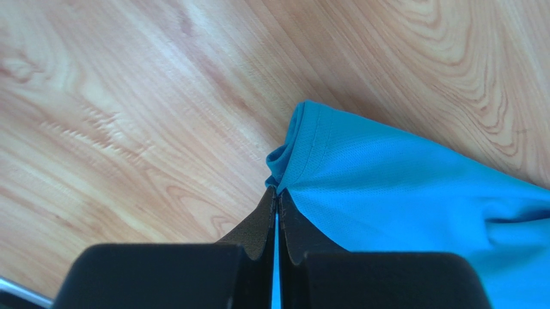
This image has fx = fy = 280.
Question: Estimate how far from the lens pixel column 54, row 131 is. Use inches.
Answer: Approximately 7 inches

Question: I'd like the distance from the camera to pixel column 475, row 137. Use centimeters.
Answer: Approximately 21 centimeters

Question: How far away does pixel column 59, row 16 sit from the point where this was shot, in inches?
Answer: Approximately 6 inches

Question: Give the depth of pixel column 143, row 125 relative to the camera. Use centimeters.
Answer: Approximately 18 centimeters

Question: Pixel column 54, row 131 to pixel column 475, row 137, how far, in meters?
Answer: Approximately 0.30 meters

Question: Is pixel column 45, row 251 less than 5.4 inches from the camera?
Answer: No

